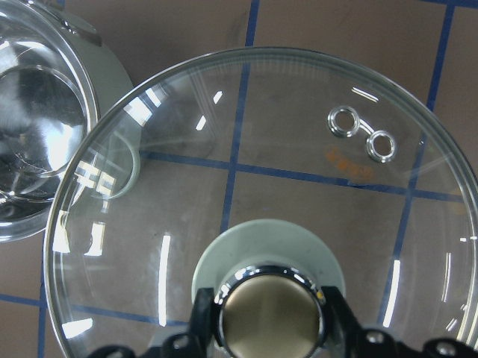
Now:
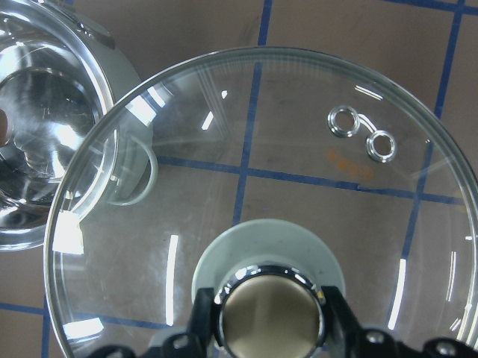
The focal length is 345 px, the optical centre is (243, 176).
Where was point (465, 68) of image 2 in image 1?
[458, 62]
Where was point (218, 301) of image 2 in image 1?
moved
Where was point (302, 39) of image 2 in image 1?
[291, 34]
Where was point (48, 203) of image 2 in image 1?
[38, 197]
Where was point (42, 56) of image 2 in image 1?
[31, 54]
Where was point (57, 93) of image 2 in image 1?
[48, 90]
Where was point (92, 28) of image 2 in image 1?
[77, 26]
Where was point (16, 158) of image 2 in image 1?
[9, 153]
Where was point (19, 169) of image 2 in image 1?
[12, 164]
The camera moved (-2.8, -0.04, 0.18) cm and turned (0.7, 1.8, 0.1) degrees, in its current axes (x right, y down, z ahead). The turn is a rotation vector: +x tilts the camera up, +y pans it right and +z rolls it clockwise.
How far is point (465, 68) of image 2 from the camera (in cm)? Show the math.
In image 1: (458, 62)
Lens distortion: small
With the camera's turn undone = (458, 62) rotated by (-0.7, -1.8, -0.1) degrees = (442, 68)
Disparity in x = 442 - 465 = -23 px
Pixels from centre = 442 - 243 = 199 px
Depth = (focal length * move right - pixels from centre * move ahead) / disparity = (345 * (-2.8) - 199 * 0.18) / (-23) = (-966 - 35.82) / (-23) = -1001.82 / (-23) = 43.6 cm
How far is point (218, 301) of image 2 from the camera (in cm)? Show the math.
In image 1: it moved, so can't triangulate
Depth ~ 13.8 cm
